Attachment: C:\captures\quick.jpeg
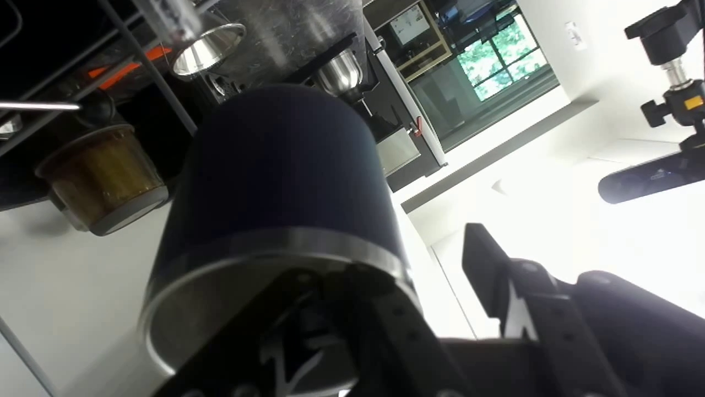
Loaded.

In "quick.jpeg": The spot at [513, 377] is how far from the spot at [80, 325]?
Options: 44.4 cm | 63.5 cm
63.5 cm
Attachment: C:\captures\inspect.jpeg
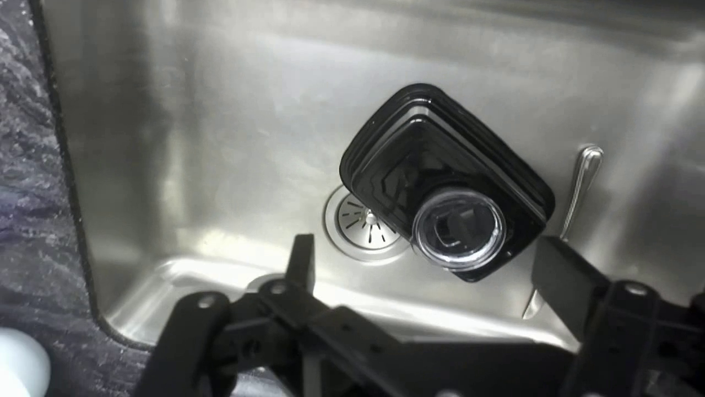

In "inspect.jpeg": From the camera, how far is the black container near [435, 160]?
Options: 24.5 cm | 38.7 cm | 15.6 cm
38.7 cm
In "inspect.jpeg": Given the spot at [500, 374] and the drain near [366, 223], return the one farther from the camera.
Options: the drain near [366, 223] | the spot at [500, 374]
the drain near [366, 223]
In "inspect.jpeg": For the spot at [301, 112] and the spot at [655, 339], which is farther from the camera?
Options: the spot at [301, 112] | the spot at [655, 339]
the spot at [301, 112]
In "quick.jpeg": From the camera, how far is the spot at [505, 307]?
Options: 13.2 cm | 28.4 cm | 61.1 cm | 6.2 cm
13.2 cm
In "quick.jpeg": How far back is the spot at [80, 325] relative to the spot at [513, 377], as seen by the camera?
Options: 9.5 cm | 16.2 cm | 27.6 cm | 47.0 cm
47.0 cm
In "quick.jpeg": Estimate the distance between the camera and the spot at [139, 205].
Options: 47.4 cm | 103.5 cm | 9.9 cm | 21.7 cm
47.4 cm
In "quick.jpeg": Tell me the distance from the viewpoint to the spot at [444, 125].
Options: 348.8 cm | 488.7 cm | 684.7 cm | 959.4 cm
488.7 cm
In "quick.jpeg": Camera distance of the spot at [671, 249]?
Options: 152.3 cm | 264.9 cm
264.9 cm
